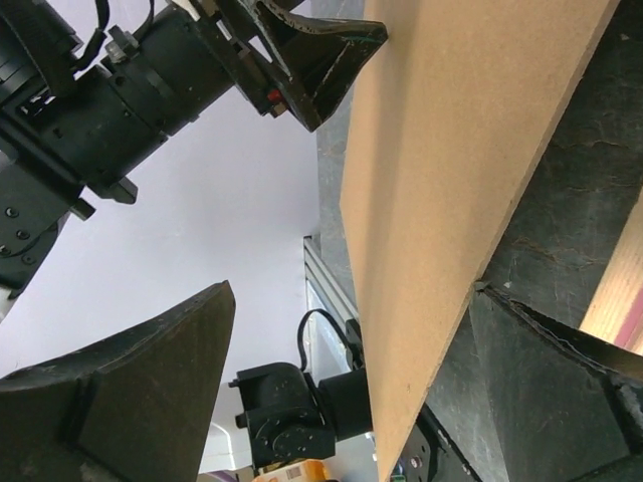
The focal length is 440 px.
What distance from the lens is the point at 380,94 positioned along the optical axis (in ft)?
1.005

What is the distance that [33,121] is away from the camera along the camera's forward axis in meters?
0.252

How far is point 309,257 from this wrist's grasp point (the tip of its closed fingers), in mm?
539

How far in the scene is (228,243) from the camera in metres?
0.682

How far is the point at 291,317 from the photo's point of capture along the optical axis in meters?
0.772

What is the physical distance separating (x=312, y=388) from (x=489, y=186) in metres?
0.347

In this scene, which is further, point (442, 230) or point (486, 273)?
point (486, 273)

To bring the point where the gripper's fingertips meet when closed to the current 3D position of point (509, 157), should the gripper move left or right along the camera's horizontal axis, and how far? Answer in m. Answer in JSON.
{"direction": "right", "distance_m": 0.050}

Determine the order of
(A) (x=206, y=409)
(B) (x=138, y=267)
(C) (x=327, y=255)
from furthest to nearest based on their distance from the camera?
(B) (x=138, y=267), (C) (x=327, y=255), (A) (x=206, y=409)

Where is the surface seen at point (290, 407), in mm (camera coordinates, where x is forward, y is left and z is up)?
(388, 27, -148)

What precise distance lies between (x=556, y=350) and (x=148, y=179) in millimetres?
605

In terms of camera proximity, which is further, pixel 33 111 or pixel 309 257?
pixel 309 257

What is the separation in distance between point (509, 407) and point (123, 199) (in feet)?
0.857

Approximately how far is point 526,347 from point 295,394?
0.335m

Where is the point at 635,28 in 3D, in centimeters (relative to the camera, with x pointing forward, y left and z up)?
(15.0, -11.5, 7.8)

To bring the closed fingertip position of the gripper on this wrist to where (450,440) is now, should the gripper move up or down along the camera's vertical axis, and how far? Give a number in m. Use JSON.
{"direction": "down", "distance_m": 0.143}

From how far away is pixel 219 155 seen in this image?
623 mm

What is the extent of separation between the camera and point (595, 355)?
0.080 meters

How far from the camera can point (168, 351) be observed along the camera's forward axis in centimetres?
10.1

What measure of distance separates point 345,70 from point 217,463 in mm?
337

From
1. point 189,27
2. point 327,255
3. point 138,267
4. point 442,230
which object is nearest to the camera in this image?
point 442,230

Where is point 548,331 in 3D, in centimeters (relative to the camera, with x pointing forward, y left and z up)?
(9.4, -5.1, -2.1)

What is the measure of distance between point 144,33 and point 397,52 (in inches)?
5.78

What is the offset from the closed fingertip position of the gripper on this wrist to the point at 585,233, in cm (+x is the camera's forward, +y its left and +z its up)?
(3.6, -10.8, 2.1)

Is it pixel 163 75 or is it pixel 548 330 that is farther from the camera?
pixel 163 75

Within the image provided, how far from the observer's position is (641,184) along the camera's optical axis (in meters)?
0.156

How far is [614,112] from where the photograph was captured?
0.534 ft
